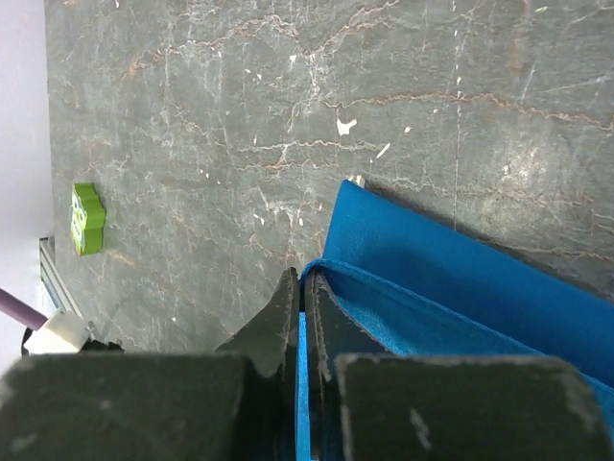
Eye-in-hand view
closer one (the spot at pixel 173,190, the spot at pixel 381,144) ... The spot at pixel 381,144
farther one between the spot at pixel 212,86 and the spot at pixel 582,256 ... The spot at pixel 212,86
distance from the spot at pixel 589,189 to the spot at pixel 381,144 ... 7.3 cm
depth to the spot at pixel 457,283 ... 14.2 cm
